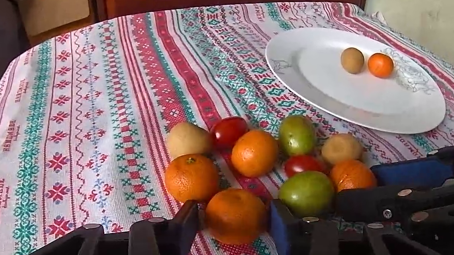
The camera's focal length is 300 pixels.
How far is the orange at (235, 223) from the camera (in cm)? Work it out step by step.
Real size ≈ 3.0 cm
Edge pixels: (235, 188), (235, 244)
Apparent size = 244 − 188 = 56 px
Distance = focal length × real size / apparent size = 300 × 3.0 / 56 = 16.1 cm
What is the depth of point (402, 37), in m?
0.400
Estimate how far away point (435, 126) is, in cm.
22.9
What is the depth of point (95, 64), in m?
0.294
